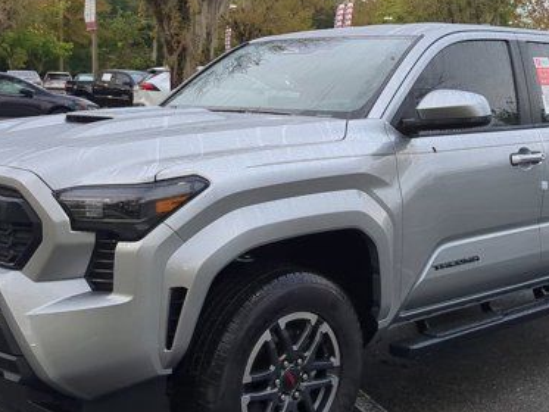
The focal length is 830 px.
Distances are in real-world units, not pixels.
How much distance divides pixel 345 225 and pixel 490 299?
1.29 metres

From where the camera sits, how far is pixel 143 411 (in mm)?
2940

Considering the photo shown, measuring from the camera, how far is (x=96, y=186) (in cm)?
283

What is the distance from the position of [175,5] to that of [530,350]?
13.5 meters

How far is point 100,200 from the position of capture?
2.80m

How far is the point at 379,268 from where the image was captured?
11.4 ft

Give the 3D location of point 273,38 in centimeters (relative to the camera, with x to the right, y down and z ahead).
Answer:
(-1, -98, 487)

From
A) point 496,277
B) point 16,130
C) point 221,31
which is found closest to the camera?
point 16,130

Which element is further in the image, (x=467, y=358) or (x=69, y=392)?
(x=467, y=358)

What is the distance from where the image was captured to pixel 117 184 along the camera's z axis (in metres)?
2.83

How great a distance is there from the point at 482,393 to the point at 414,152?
1471mm

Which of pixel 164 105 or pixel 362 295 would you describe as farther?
pixel 164 105

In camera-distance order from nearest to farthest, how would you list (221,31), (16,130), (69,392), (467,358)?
(69,392), (16,130), (467,358), (221,31)

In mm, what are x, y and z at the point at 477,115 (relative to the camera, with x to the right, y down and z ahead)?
(867, -387, 3527)

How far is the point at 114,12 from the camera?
6738 cm

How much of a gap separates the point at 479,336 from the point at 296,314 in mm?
1154

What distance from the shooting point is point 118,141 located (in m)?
3.10

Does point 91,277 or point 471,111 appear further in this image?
point 471,111

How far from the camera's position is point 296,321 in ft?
10.8

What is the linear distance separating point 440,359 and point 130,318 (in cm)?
262

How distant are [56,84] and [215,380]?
40810 mm

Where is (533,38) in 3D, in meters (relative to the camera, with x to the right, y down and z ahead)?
(1.46, -0.94, 4.65)

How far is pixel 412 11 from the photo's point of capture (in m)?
34.5
